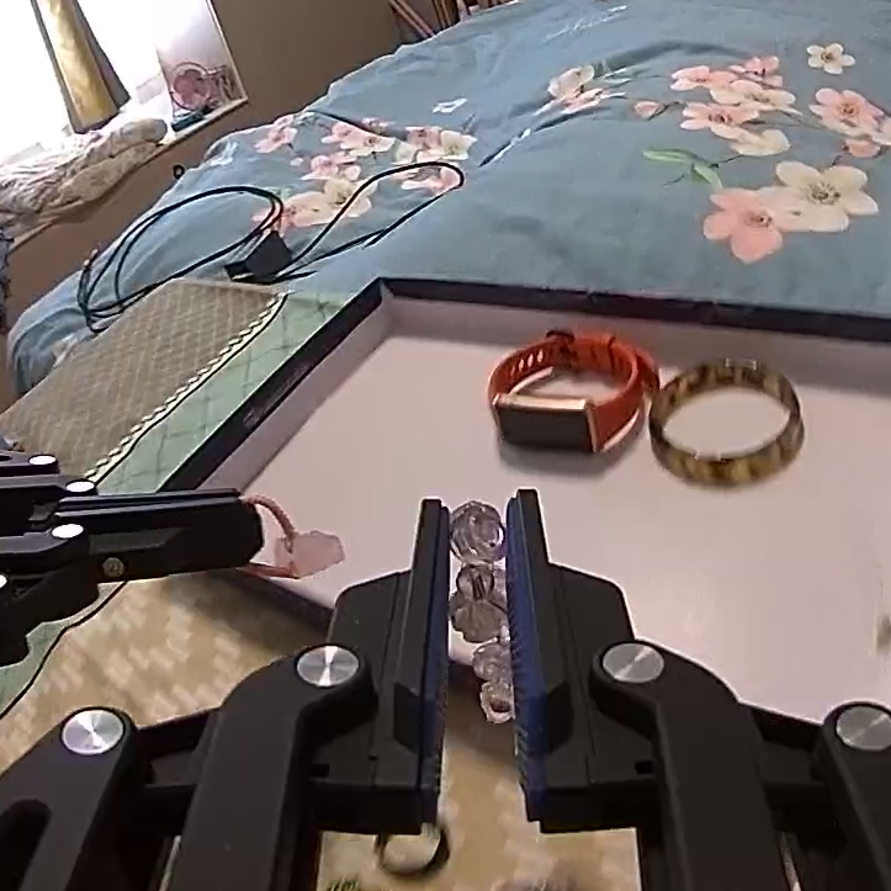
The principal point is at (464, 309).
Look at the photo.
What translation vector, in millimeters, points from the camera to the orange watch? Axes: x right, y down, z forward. (24, 34, 304)
